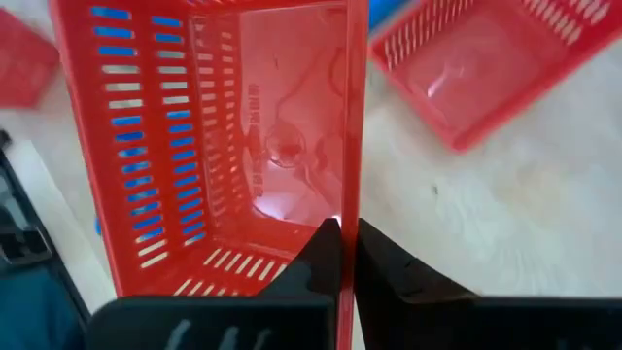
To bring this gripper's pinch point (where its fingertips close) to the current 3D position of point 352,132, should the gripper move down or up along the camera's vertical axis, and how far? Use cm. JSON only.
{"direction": "up", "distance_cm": 2.9}

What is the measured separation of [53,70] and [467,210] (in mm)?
499

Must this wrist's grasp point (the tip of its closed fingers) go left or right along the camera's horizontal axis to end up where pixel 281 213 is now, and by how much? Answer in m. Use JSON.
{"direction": "left", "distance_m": 0.027}

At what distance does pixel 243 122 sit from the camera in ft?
0.53

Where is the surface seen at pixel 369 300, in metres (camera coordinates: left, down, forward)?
(-0.014, 0.030, 0.077)

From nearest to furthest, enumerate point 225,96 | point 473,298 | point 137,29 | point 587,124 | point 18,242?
1. point 473,298
2. point 137,29
3. point 225,96
4. point 587,124
5. point 18,242

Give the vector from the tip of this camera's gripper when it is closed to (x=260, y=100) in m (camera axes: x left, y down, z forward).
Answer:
(0.036, -0.055, 0.045)

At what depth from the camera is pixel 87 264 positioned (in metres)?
0.37

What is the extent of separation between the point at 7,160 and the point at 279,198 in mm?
451

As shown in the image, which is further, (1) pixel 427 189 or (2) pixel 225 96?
(1) pixel 427 189

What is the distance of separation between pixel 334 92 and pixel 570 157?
23.1 centimetres

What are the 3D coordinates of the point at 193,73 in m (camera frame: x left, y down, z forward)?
(0.058, -0.050, 0.153)

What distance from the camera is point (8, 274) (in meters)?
0.34

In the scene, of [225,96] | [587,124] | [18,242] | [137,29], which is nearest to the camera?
[137,29]

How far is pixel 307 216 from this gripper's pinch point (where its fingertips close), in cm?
5.5

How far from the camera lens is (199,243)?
6.72 inches

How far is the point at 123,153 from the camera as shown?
130mm

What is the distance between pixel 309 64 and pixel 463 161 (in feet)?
0.63

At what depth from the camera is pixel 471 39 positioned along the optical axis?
10.61 inches

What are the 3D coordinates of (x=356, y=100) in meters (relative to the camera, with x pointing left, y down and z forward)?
(-0.010, -0.017, 0.073)

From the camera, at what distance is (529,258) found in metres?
0.26

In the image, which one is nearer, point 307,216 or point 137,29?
point 137,29

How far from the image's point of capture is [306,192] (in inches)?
6.26

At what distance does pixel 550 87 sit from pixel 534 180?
0.09 m

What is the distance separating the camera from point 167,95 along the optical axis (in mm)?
145

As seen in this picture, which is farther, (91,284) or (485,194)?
(91,284)

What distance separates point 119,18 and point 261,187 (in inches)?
3.69
